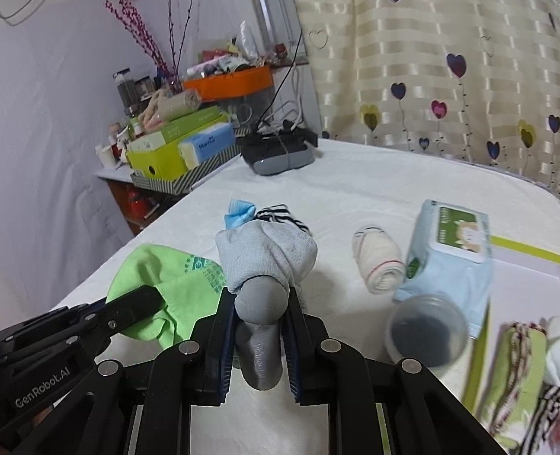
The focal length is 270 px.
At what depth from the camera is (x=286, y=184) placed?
49.0 centimetres

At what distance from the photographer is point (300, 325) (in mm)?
91

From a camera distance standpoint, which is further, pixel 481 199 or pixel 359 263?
pixel 481 199

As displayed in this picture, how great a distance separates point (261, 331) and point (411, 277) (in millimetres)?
192

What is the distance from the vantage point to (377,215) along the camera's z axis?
37.6cm

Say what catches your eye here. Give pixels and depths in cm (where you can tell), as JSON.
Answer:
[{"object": "wipes pack", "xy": [448, 254], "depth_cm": 20.7}, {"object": "blue-grey sock", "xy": [264, 259], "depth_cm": 10.8}, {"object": "clear cup", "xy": [426, 332]}, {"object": "green sock", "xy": [167, 285], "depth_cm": 15.9}]

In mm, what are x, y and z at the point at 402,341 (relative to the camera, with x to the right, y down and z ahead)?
(91, 82, 166)

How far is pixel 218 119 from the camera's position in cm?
69.1

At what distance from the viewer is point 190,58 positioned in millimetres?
735

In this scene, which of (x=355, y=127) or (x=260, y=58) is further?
(x=260, y=58)

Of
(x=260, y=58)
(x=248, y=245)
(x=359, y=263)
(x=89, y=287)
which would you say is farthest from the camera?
(x=260, y=58)

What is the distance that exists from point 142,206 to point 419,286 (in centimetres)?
111.9

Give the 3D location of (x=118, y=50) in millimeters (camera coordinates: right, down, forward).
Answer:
(-681, -783, 809)

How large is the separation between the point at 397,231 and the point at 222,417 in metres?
0.306

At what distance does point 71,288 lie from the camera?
0.937 meters

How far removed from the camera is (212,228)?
0.416 meters

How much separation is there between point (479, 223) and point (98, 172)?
123.9 centimetres

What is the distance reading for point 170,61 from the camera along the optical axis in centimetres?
83.7
